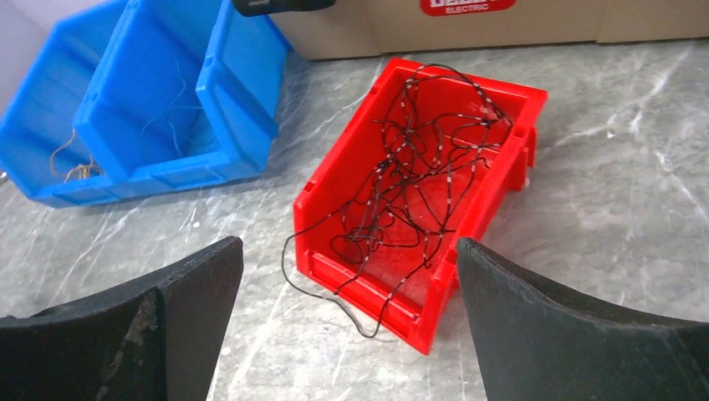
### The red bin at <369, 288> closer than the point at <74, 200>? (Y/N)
Y

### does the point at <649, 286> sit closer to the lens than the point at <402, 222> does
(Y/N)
Y

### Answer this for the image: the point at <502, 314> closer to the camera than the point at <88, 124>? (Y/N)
Y

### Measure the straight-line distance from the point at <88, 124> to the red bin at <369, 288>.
They're about 312mm apart.

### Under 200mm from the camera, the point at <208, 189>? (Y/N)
N

